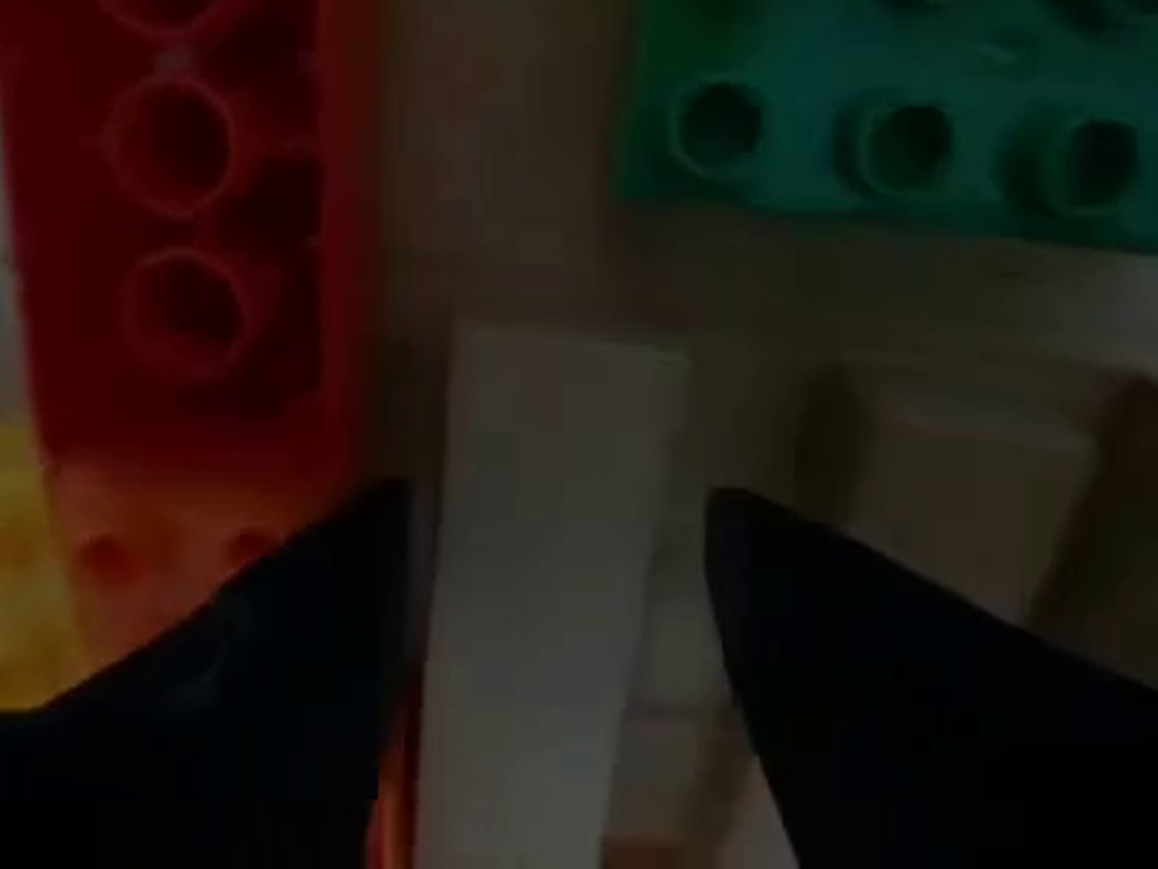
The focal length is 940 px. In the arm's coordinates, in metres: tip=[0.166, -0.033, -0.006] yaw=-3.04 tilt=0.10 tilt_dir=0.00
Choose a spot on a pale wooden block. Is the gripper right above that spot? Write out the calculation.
Pale wooden block: at (547, 549)
Going straight down, the gripper lands at: (571, 510)
Offset right in the picture: about -0.003 m
Offset up in the picture: about -0.006 m
Picture right, in the arm's axes = (cos(yaw), sin(yaw)) = (cos(-3.04), sin(-3.04)) = (-0.995, -0.101)
Picture up, in the arm's axes = (-sin(yaw), cos(yaw)) = (0.101, -0.995)
Move = offset right * picture right + offset up * picture up = -0.003 * (-0.995, -0.101) + (-0.006) * (0.101, -0.995) = (0.002, 0.006) m
Target = tip + move = (0.166, -0.033) + (0.002, 0.006) = (0.168, -0.027) m
Distance to move = sqrt(0.002^2 + 0.006^2) = 0.006 m
Lined up (within 0.02 m)? 0.006 < 0.02, so yes
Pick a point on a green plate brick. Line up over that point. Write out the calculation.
Green plate brick: at (977, 44)
Going straight down, the gripper lands at: (571, 510)
Offset right in the picture: about 0.033 m
Offset up in the picture: about 0.052 m
Picture right, in the arm's axes = (cos(yaw), sin(yaw)) = (cos(-3.04), sin(-3.04)) = (-0.995, -0.101)
Picture up, in the arm's axes = (-sin(yaw), cos(yaw)) = (0.101, -0.995)
Move = offset right * picture right + offset up * picture up = 0.033 * (-0.995, -0.101) + 0.052 * (0.101, -0.995) = (-0.028, -0.055) m
Target = tip + move = (0.166, -0.033) + (-0.028, -0.055) = (0.138, -0.088) m
Distance to move = sqrt((-0.028)^2 + (-0.055)^2) = 0.062 m
Lined up before moving (within 0.02 m)? 0.062 >= 0.02, so no
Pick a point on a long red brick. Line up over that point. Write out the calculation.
Long red brick: at (189, 174)
Going straight down, the gripper lands at: (571, 510)
Offset right in the picture: about -0.038 m
Offset up in the picture: about 0.040 m
Picture right, in the arm's axes = (cos(yaw), sin(yaw)) = (cos(-3.04), sin(-3.04)) = (-0.995, -0.101)
Picture up, in the arm's axes = (-sin(yaw), cos(yaw)) = (0.101, -0.995)
Move = offset right * picture right + offset up * picture up = -0.038 * (-0.995, -0.101) + 0.040 * (0.101, -0.995) = (0.042, -0.036) m
Target = tip + move = (0.166, -0.033) + (0.042, -0.036) = (0.208, -0.069) m
Distance to move = sqrt(0.042^2 + (-0.036)^2) = 0.055 m
Lined up before moving (within 0.02 m)? 0.055 >= 0.02, so no
